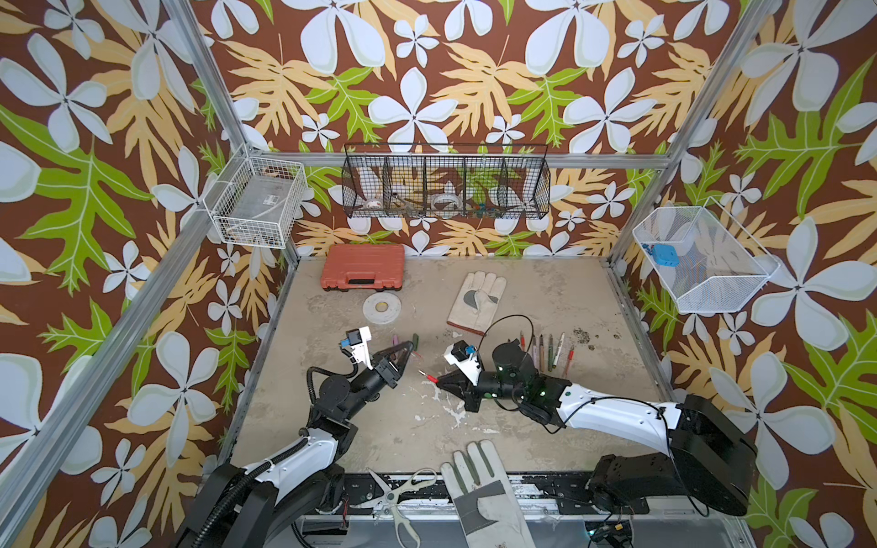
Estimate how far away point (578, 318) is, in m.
1.070
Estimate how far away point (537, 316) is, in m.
1.064
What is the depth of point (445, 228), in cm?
115.9
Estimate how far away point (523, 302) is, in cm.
110.3
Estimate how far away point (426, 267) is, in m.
1.213
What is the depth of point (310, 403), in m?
0.608
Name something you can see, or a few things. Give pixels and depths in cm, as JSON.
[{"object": "red plastic tool case", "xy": [379, 267], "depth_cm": 116.1}, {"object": "white tape roll in basket", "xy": [449, 203], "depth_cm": 109.2}]
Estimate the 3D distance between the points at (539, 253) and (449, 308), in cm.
43.3
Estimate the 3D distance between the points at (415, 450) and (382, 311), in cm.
43.0
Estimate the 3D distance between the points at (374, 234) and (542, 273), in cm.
61.3
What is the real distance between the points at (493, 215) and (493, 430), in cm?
57.7
